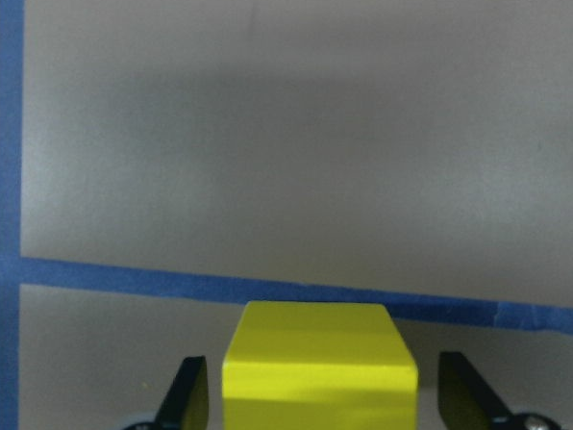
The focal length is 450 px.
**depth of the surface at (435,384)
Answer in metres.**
0.166 metres

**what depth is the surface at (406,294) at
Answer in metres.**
0.163 metres

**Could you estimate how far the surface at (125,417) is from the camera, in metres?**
0.173 metres

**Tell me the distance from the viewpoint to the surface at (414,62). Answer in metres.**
0.154 metres

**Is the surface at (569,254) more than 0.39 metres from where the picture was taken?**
no

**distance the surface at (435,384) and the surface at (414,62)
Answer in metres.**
0.117 metres

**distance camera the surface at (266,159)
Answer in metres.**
0.160 metres

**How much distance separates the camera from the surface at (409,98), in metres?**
0.156 metres

